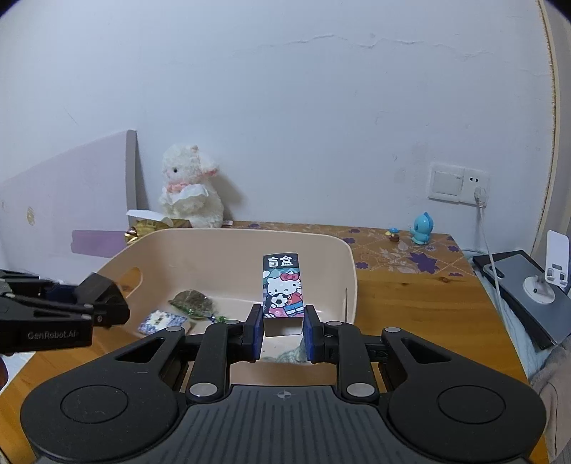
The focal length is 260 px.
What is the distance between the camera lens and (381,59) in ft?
1.44

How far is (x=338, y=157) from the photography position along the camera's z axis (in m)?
0.57

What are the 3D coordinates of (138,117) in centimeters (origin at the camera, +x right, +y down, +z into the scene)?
(-41.4, -38.2, 60.9)

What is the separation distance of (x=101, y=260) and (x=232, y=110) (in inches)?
25.11

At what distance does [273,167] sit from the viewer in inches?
24.24

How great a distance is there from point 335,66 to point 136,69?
0.54 meters

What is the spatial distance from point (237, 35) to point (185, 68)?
15.8 centimetres

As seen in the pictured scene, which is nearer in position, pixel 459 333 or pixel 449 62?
pixel 459 333

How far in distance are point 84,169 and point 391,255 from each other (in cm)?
92.4

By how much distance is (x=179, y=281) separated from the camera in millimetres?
406

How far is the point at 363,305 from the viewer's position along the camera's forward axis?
1.264ft

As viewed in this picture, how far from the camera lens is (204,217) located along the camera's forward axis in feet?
1.95

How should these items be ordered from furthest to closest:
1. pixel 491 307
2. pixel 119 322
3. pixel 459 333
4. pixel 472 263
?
pixel 472 263 → pixel 491 307 → pixel 459 333 → pixel 119 322

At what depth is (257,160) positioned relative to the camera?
616 millimetres

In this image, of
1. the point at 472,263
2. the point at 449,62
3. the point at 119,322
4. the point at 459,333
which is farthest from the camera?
the point at 472,263

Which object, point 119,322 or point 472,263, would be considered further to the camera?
point 472,263

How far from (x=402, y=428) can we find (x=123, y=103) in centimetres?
88.1

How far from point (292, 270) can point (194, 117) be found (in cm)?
60.5

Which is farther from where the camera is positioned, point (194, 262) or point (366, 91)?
point (366, 91)

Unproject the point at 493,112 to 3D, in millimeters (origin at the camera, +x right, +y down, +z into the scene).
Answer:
(493, -327, 418)

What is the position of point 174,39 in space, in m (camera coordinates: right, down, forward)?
(-0.284, -0.551, 0.484)

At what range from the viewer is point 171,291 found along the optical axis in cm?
40.4

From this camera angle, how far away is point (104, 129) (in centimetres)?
64.4
